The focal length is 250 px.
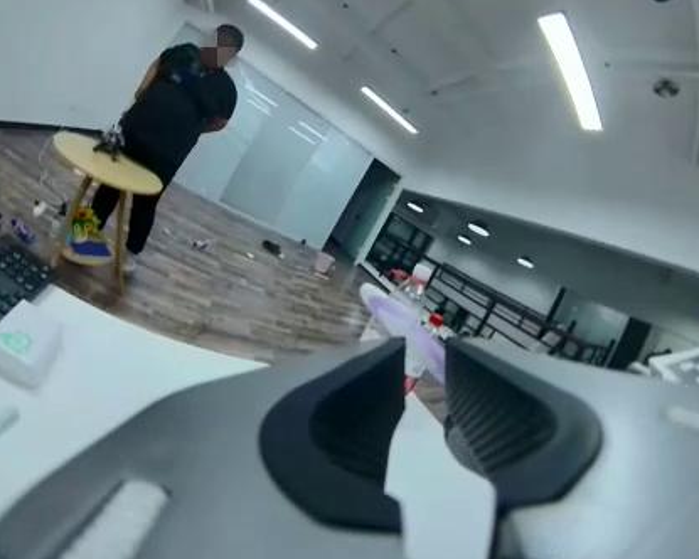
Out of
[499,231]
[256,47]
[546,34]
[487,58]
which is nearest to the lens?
[546,34]

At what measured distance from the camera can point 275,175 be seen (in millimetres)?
4397

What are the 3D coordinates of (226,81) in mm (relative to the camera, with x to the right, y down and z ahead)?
(-795, -1085, 1191)

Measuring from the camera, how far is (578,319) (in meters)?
5.817

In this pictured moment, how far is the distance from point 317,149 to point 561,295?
784.0cm

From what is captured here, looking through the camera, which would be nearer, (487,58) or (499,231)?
(487,58)

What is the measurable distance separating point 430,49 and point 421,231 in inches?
135.66

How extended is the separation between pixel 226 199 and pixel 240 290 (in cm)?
282.3

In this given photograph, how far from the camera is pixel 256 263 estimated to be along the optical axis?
2.932 meters

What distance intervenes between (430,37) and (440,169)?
8.188ft

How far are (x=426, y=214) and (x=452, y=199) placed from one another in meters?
1.016

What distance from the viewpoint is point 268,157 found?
4.212 m

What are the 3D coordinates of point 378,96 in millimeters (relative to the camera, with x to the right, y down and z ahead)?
(319, -2774, 3233)

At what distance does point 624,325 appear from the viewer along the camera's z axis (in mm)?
4711

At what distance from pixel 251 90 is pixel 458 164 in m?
3.968

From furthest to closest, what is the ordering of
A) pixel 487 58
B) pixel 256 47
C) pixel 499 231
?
pixel 499 231 → pixel 256 47 → pixel 487 58

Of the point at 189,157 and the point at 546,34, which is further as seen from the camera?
the point at 189,157

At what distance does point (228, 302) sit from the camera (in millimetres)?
1941

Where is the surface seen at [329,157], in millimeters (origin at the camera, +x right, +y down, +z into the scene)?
(-469, -2310, 4573)

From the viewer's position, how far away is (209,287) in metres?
1.978

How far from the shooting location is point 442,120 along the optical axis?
13.441ft

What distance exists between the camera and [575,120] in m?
2.007

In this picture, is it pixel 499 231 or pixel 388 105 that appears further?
pixel 499 231
